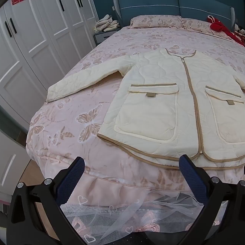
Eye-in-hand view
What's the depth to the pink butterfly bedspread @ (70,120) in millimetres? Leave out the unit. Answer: 375
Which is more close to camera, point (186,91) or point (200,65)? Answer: point (186,91)
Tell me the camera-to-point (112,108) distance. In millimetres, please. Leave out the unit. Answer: 337
